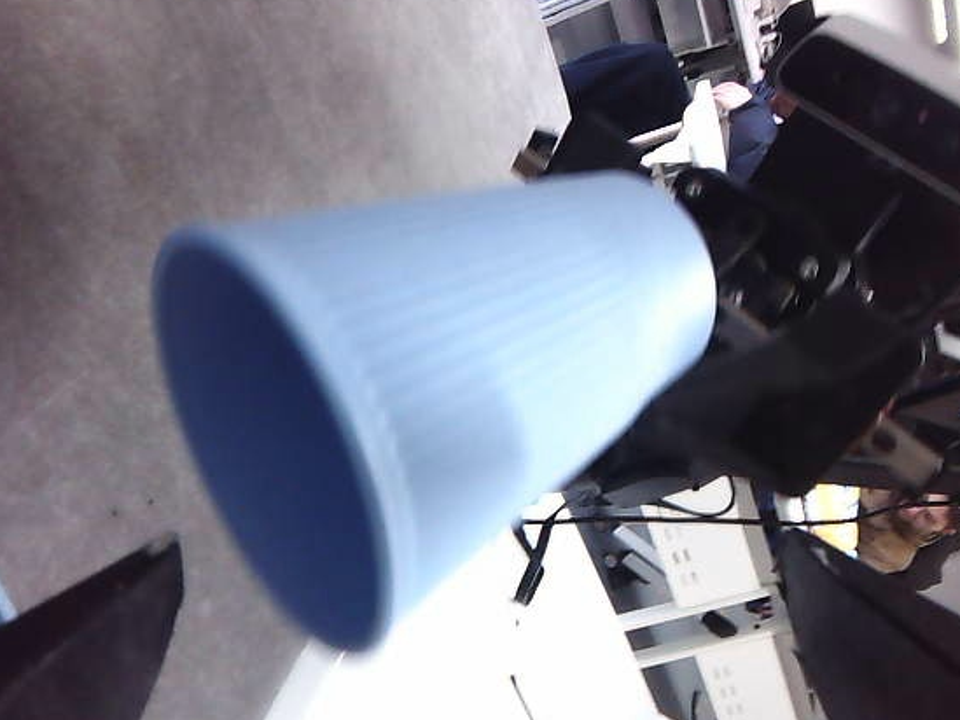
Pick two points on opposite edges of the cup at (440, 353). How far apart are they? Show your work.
Real span ≈ 5.6 cm
Edges: (419, 197), (468, 558)
Span in the image = √((468 − 419)² + (558 − 197)²) = 364 px
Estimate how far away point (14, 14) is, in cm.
26.0
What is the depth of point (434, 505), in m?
0.10
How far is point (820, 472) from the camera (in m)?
0.18
